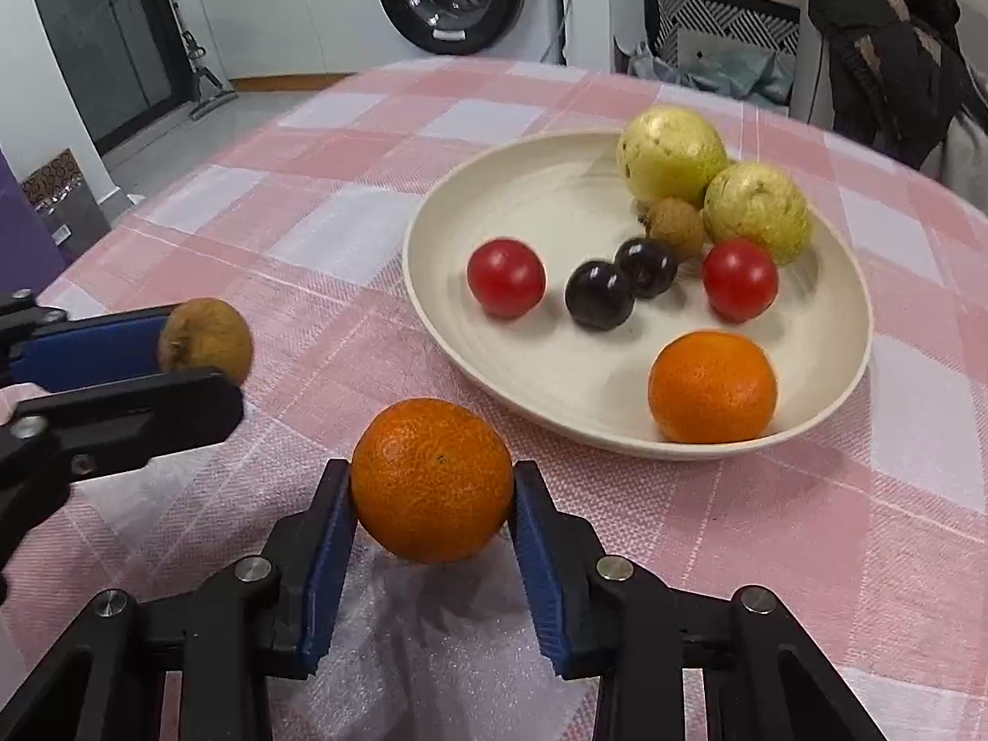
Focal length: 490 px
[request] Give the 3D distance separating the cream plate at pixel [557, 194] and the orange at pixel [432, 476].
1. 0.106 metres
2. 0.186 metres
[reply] 2.
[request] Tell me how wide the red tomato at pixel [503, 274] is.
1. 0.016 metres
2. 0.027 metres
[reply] 2.
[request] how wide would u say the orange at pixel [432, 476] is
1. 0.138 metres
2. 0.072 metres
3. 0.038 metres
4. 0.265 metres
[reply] 3.
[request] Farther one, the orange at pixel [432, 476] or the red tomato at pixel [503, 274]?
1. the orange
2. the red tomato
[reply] 2.
